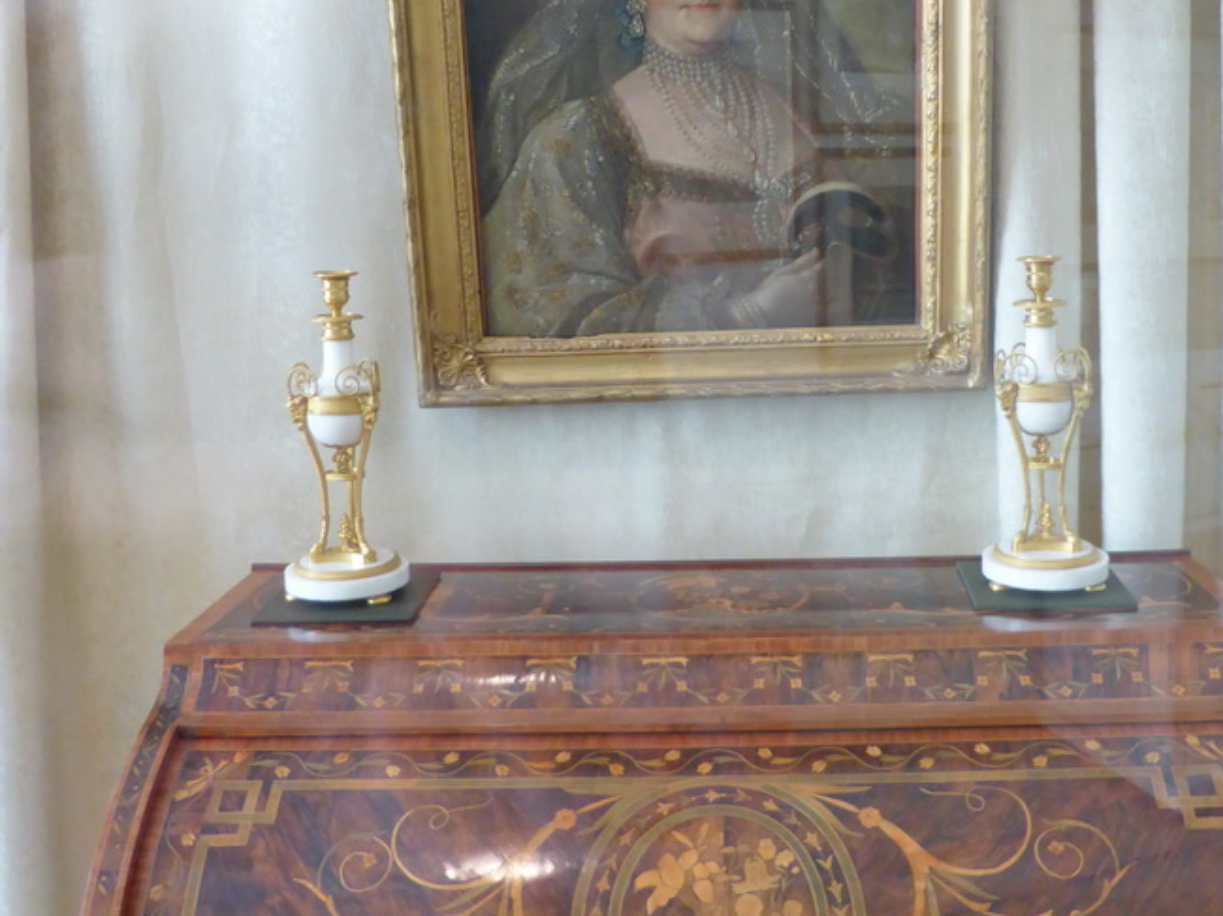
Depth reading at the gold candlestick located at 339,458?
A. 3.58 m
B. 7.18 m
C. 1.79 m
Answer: C
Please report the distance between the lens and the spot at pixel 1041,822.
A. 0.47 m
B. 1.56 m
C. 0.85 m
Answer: B
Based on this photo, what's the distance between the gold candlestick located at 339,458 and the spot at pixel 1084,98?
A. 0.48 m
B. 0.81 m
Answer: B
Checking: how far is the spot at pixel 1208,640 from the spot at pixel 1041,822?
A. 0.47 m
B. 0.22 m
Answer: B
